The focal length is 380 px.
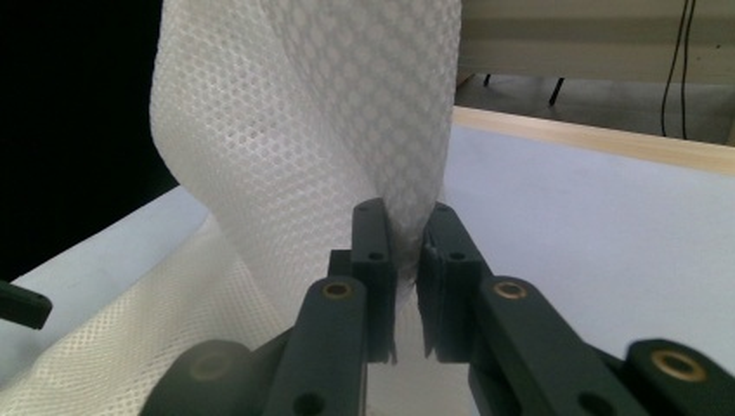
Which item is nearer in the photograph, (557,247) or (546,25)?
(557,247)

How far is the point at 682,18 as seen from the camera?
1375 millimetres

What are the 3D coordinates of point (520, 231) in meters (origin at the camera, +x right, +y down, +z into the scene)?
(0.111, 0.017, 0.271)

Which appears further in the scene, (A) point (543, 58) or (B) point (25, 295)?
(A) point (543, 58)

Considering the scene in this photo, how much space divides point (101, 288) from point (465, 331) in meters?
0.355

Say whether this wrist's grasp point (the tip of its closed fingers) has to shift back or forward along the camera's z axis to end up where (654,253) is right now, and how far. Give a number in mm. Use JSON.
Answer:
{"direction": "forward", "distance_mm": 117}

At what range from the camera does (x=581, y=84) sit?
1775 mm

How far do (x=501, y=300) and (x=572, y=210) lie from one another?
245mm

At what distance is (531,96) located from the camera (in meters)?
1.795

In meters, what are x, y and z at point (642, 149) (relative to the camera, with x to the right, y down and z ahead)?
(0.229, -0.048, 0.310)

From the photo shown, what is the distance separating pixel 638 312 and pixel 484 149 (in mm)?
198

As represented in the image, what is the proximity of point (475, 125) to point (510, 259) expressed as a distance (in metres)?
0.220

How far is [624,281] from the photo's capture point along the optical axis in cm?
22.0

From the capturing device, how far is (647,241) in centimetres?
23.7

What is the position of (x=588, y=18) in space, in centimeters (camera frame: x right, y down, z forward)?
(90.7, -77.6, 153.0)

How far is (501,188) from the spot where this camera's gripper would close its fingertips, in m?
0.226

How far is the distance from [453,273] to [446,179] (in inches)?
10.77

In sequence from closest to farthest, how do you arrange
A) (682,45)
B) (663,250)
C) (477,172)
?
(663,250) → (477,172) → (682,45)

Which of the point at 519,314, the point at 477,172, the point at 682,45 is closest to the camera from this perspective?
the point at 519,314

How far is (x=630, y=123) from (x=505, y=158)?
1.446 metres

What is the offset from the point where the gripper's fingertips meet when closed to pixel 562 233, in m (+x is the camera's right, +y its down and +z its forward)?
(0.127, 0.011, 0.148)

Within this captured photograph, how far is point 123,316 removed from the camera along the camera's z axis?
261 millimetres

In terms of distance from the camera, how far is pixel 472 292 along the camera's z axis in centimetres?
7.5

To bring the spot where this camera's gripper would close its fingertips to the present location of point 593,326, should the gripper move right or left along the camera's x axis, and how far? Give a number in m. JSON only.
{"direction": "right", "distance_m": 0.114}

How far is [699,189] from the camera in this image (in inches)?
10.18

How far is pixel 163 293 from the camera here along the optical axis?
0.911 feet

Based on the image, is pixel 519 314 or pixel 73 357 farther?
pixel 73 357
